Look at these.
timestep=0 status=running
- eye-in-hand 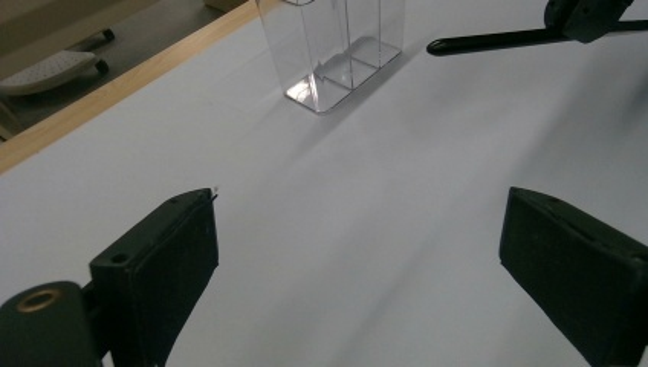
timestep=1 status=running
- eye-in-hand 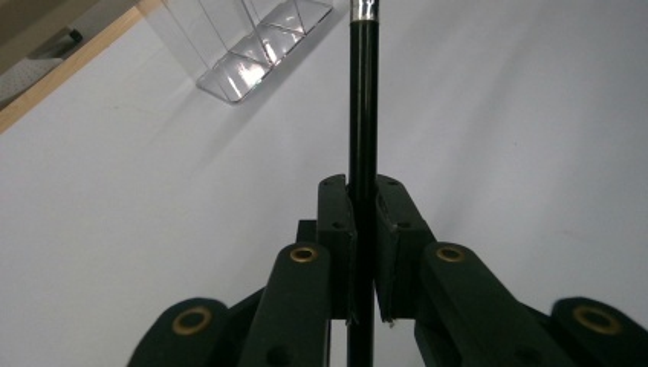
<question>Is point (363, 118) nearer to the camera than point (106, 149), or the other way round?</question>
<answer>point (363, 118)</answer>
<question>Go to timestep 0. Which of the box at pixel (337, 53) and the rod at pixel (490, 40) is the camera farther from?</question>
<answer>the box</answer>
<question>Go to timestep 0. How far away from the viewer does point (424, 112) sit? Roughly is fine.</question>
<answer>about 0.29 metres</answer>
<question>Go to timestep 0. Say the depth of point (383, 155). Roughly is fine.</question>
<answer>about 0.27 metres</answer>
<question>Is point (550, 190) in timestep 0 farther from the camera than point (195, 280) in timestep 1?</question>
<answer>yes</answer>
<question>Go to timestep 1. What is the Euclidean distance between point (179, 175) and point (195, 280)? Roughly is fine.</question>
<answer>about 0.08 metres</answer>
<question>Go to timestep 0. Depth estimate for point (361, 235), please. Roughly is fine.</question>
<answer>about 0.23 metres</answer>
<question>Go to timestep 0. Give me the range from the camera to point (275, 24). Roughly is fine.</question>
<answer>about 0.26 metres</answer>
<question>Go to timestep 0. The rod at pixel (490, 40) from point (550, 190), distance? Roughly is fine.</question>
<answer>about 0.13 metres</answer>
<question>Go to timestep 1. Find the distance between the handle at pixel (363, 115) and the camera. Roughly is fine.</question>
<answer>about 0.08 metres</answer>
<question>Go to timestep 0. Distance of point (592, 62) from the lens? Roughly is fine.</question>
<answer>about 0.30 metres</answer>
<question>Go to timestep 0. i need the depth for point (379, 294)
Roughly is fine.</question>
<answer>about 0.20 metres</answer>
